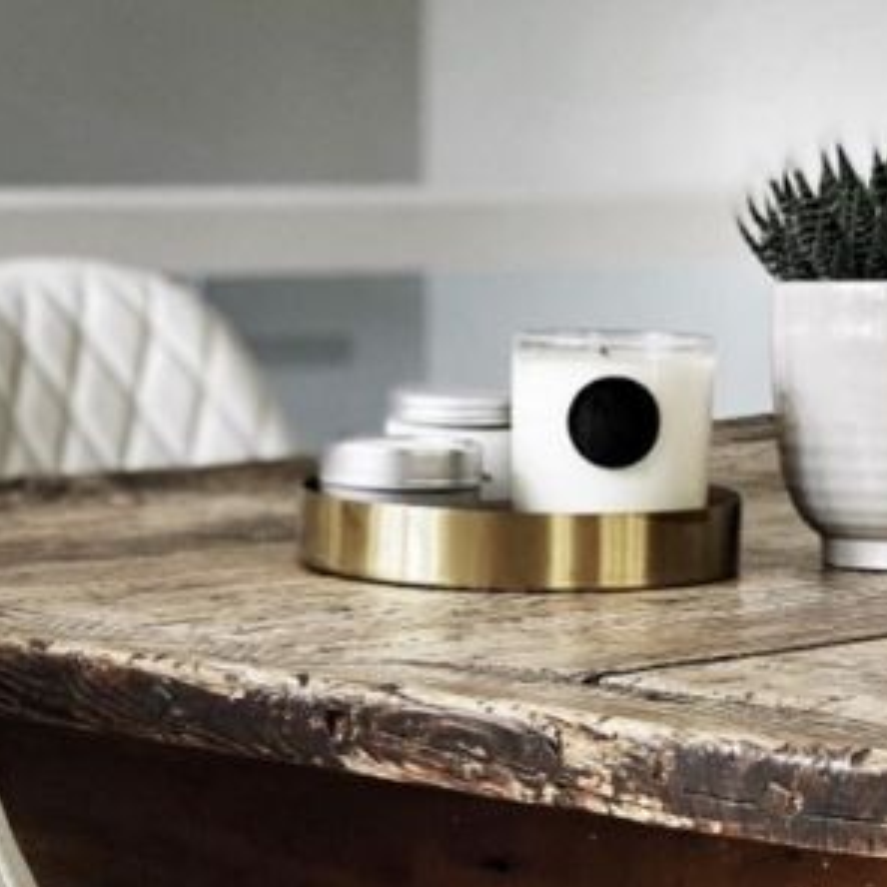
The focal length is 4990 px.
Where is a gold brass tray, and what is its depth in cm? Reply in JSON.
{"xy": [519, 546], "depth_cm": 203.2}
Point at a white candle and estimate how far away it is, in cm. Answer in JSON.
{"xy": [612, 421], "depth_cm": 205.2}
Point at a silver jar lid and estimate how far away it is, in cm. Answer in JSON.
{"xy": [403, 462], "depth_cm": 208.5}
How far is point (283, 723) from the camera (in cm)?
177.3
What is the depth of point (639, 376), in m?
2.060
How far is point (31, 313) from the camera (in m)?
3.050
